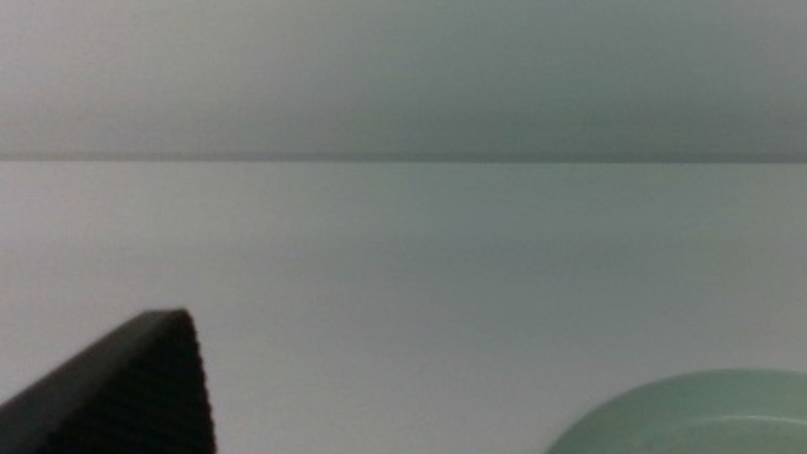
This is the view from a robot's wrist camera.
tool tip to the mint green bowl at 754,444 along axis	0.226 meters.
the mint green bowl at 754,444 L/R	Right.
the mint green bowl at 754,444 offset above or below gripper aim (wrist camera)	0.183 meters down.
